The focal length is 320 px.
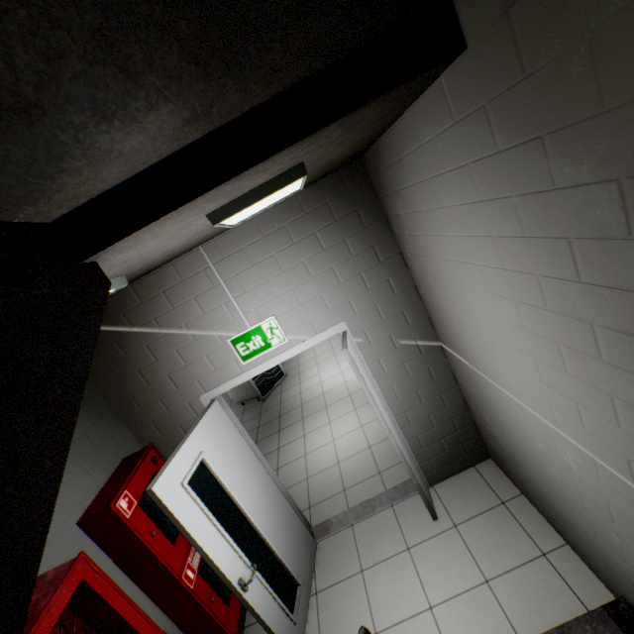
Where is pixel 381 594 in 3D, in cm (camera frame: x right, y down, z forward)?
(58, 247, 281)

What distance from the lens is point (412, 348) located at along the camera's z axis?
306cm

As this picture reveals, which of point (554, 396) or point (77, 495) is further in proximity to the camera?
point (77, 495)

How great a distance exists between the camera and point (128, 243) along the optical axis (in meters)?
1.20

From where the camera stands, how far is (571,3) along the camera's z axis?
0.72 meters

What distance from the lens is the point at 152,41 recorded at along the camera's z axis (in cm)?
64

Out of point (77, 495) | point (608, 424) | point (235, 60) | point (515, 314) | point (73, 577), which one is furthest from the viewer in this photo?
point (77, 495)

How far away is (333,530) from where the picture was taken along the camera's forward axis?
11.8 ft

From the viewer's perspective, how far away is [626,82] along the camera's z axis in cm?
69

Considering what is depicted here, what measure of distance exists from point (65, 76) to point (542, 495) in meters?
3.50

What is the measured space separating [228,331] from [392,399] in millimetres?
1746

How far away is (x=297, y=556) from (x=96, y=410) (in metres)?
2.36

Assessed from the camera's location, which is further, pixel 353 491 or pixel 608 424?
pixel 353 491

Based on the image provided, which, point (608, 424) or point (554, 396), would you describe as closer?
point (608, 424)

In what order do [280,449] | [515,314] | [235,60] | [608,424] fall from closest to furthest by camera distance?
[235,60]
[608,424]
[515,314]
[280,449]

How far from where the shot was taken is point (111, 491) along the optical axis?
91.5 inches

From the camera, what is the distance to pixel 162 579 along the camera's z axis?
235 centimetres

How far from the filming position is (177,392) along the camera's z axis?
2.97 meters

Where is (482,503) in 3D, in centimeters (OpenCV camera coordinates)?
(162, 182, 309)

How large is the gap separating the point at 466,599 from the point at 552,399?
2.01 meters

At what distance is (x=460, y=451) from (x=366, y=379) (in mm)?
1601

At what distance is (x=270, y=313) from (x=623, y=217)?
237 centimetres

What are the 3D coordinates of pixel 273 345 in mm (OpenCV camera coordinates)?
(-394, 258, 2898)
